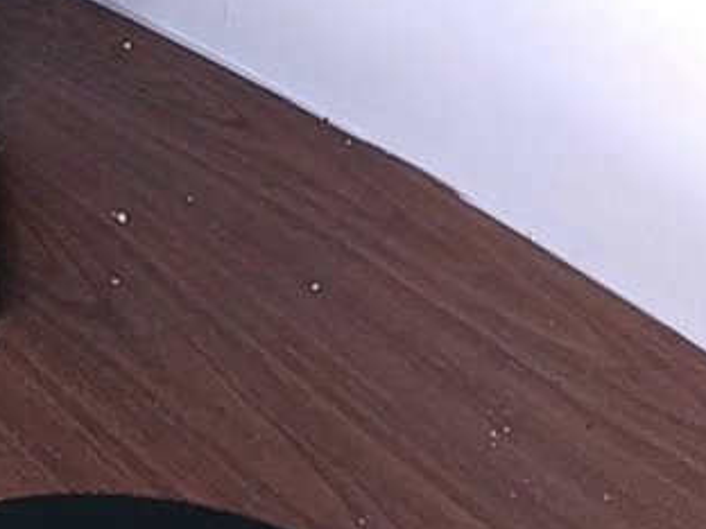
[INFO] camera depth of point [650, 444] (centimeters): 42.2
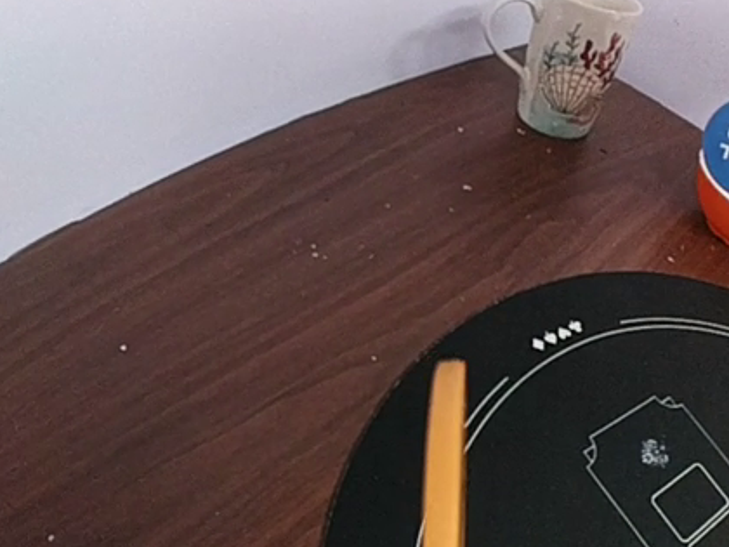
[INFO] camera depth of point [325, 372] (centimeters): 33.2
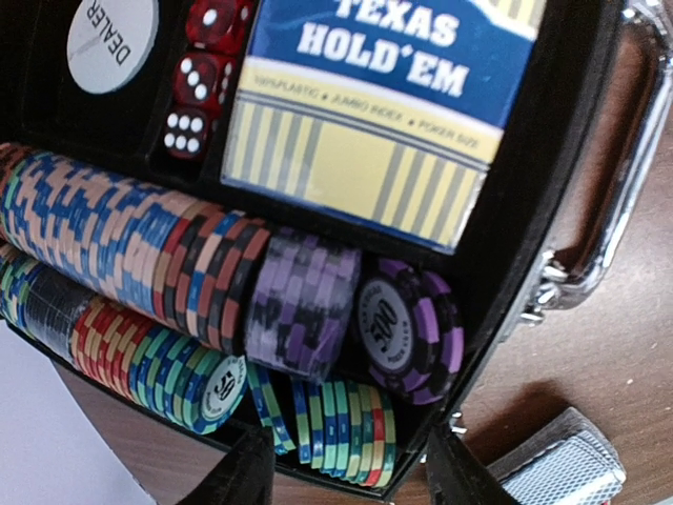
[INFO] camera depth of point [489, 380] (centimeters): 13.1
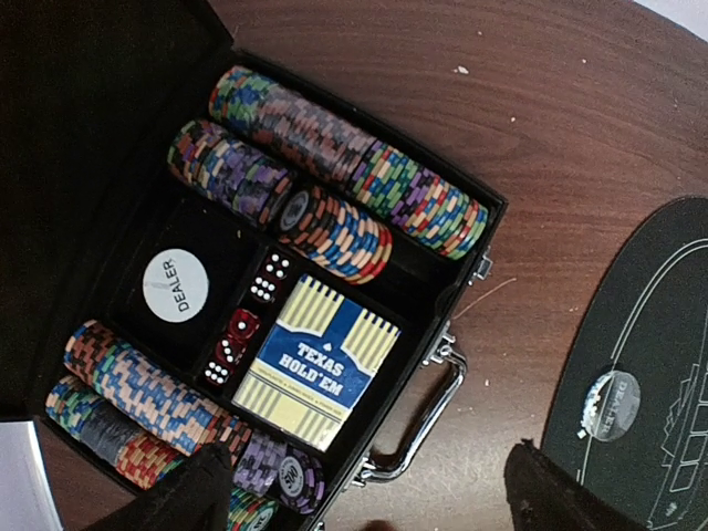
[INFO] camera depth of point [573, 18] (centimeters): 27.2
